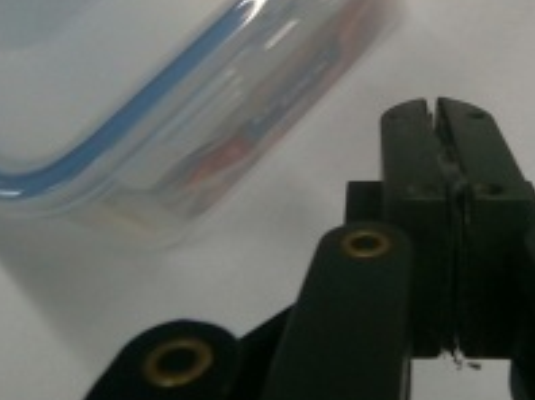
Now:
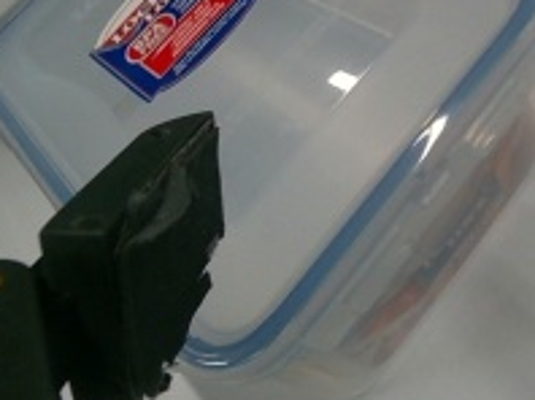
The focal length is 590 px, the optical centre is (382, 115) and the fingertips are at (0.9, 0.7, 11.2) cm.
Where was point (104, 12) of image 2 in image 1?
out of view
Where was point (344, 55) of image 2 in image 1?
out of view
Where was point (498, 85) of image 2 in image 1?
out of view
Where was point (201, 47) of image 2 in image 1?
out of view
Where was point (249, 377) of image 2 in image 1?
[46, 210]
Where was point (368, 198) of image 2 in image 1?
[205, 34]
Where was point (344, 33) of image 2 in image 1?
out of view
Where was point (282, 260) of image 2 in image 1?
[98, 91]
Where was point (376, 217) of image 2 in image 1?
[214, 53]
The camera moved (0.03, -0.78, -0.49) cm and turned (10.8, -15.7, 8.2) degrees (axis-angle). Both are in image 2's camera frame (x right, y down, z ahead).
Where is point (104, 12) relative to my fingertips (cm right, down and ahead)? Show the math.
Same point in image 1: out of view, so can't triangulate
Depth by eye ≈ 19.5 cm
Right of the camera = (x - centre x) · depth / focal length = (104 - 382) · 19.5 / 590 = -9.2 cm
Down from the camera = (y - centre y) · depth / focal length = (12 - 115) · 19.5 / 590 = -3.4 cm
From the fingertips = (right, down, depth) - fingertips = (-9.2, -3.4, 19.5) - (0.9, 0.7, 11.2) = (-10.1, -4.1, 8.3) cm
Between the fingers? no
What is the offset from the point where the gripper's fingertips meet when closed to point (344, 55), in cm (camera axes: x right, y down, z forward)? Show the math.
Same point in image 1: out of view, so can't triangulate
Depth by eye ≈ 14.6 cm
Right of the camera = (x - centre x) · depth / focal length = (344 - 382) · 14.6 / 590 = -0.9 cm
Down from the camera = (y - centre y) · depth / focal length = (55 - 115) · 14.6 / 590 = -1.5 cm
From the fingertips = (right, down, depth) - fingertips = (-0.9, -1.5, 14.6) - (0.9, 0.7, 11.2) = (-1.8, -2.2, 3.4) cm
Between the fingers? no
